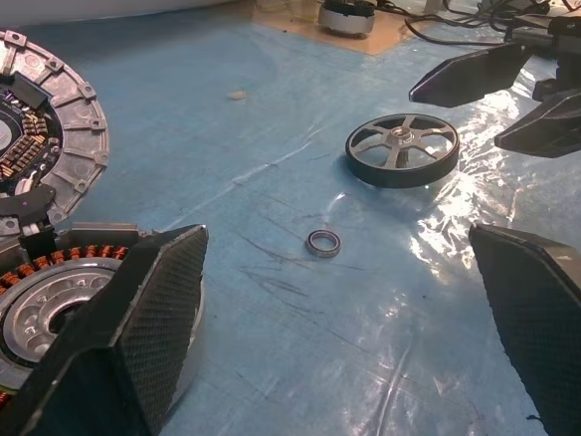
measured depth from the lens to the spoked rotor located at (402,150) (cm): 28.3
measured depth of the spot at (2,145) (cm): 16.9
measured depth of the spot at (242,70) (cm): 44.2
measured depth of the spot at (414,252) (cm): 23.0
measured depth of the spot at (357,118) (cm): 36.8
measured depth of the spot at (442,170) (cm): 27.7
